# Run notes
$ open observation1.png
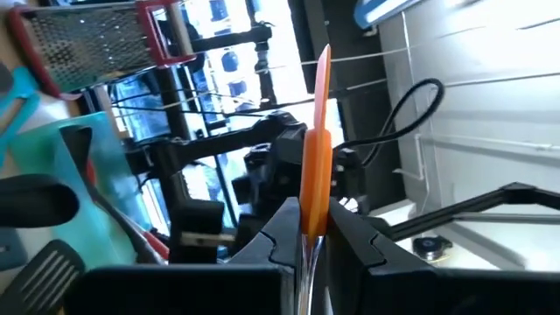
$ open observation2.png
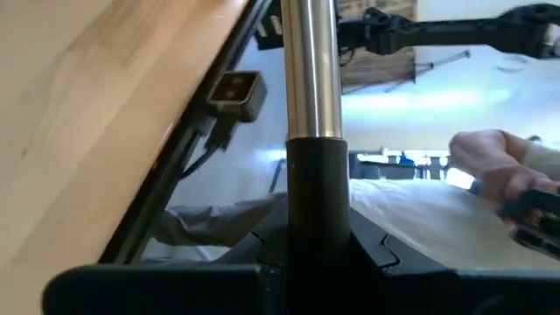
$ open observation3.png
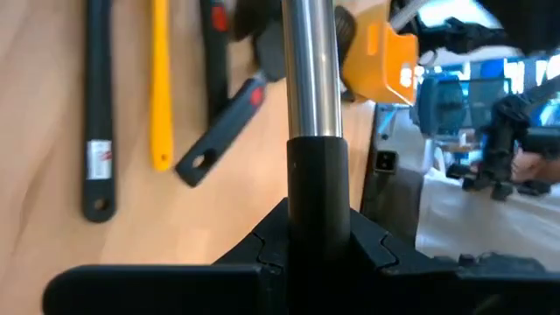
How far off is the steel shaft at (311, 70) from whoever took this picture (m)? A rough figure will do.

~0.1m.

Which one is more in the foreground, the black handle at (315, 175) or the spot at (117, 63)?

The black handle at (315, 175).

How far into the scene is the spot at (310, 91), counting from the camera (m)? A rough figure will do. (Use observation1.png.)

~3.4m.

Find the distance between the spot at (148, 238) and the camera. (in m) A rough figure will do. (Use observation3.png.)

~0.2m.

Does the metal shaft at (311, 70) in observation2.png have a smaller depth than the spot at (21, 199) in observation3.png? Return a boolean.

True

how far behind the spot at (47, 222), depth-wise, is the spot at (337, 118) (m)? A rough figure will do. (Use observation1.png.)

~3.2m.

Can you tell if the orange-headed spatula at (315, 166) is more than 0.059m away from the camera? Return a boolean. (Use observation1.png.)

True

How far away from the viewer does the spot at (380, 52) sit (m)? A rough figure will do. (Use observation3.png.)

~0.4m.

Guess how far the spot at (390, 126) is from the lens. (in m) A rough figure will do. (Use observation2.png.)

~3.2m.

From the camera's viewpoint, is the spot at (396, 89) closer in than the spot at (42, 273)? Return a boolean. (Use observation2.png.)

False

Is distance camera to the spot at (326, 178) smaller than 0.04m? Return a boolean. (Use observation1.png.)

False

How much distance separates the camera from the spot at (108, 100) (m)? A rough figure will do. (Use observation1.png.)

~0.7m.

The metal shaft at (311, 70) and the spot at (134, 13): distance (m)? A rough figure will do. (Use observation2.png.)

~0.2m.

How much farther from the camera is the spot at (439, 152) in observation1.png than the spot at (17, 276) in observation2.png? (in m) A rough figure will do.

2.8m.

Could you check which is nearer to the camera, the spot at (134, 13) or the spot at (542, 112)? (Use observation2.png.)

The spot at (134, 13).

